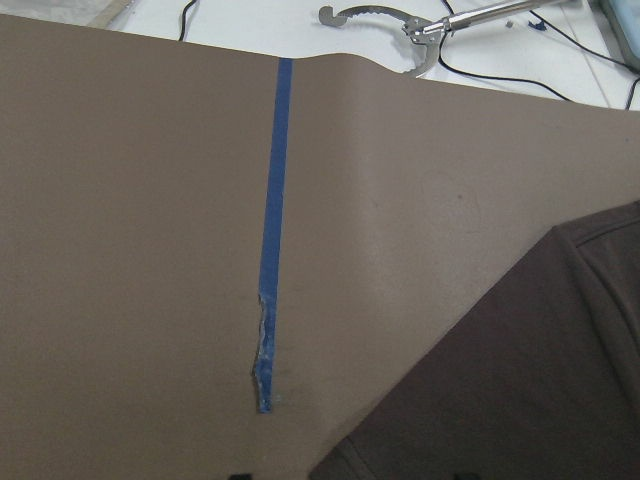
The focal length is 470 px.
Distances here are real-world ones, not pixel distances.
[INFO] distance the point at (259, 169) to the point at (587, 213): 22.4 cm
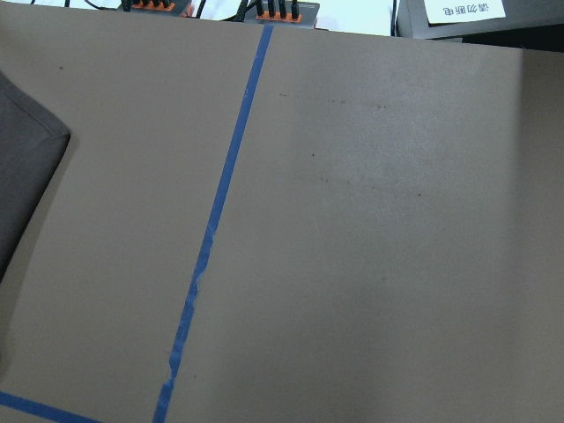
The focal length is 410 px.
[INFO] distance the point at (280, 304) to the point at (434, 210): 15.4 cm
